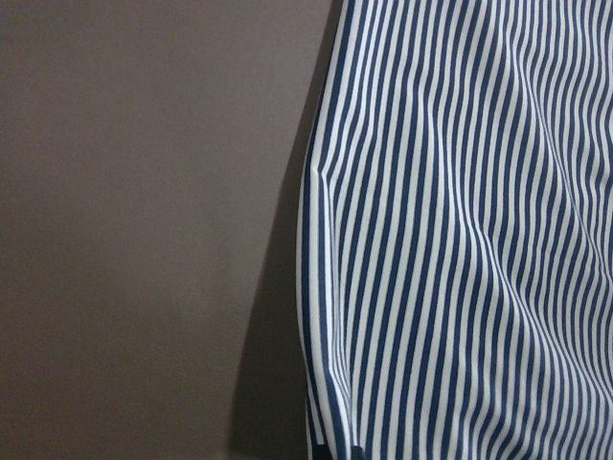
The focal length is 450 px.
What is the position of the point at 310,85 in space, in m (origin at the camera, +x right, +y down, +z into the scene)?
(0.002, -0.064, 0.195)

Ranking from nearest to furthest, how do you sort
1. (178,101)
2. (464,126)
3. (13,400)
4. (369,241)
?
1. (13,400)
2. (178,101)
3. (369,241)
4. (464,126)

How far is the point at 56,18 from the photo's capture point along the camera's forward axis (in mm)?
161

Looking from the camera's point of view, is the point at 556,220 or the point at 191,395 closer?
the point at 191,395

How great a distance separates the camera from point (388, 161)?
0.664 ft

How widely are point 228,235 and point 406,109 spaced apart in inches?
4.07

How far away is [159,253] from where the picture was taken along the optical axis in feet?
0.54

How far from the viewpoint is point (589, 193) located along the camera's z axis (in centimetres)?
25.1

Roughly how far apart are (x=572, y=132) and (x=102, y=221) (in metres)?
0.25

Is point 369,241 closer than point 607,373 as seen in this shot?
Yes

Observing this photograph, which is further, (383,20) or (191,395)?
(383,20)

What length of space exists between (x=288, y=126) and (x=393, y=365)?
112 mm

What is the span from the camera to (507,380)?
0.21 meters

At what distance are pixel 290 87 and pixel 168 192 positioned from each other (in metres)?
0.07

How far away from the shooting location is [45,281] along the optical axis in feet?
0.49

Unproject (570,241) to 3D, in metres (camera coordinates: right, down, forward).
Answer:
(0.141, 0.005, 0.238)

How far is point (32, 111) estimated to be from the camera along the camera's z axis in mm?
155

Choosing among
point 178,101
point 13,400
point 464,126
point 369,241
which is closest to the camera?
point 13,400

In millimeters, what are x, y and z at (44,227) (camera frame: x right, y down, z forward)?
(-89, -2, 152)

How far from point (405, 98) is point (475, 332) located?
0.12m

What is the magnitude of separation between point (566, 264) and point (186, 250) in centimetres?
19.6

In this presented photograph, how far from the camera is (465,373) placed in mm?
202

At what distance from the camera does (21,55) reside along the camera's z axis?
15.6cm
